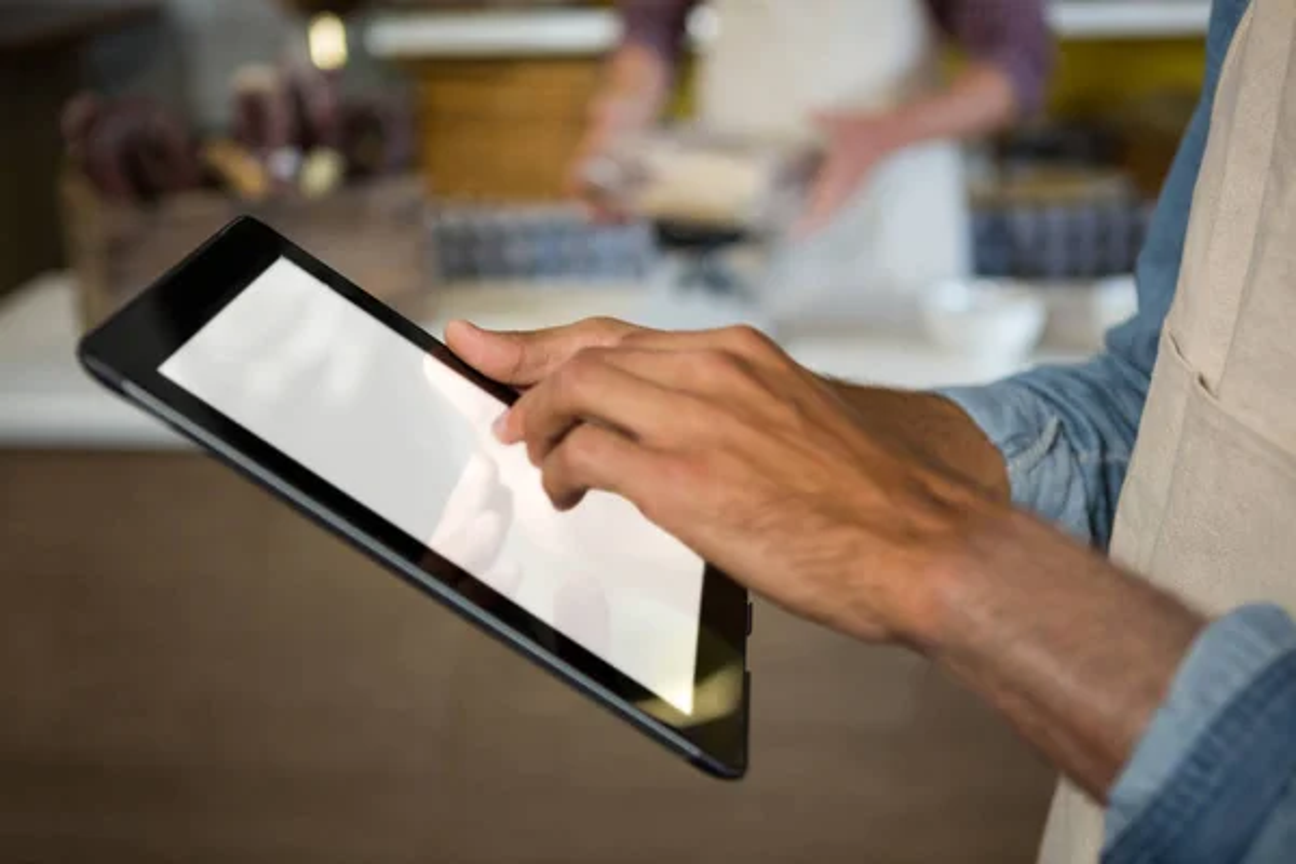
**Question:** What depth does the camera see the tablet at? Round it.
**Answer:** 24 in.

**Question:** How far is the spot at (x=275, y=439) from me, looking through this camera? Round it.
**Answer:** 23 in.

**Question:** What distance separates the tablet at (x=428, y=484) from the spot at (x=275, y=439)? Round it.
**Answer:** 2 in.

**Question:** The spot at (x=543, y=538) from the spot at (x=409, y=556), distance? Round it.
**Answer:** 2 in.

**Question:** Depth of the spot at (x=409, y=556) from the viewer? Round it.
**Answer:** 23 in.

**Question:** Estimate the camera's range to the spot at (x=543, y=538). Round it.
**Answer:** 24 in.

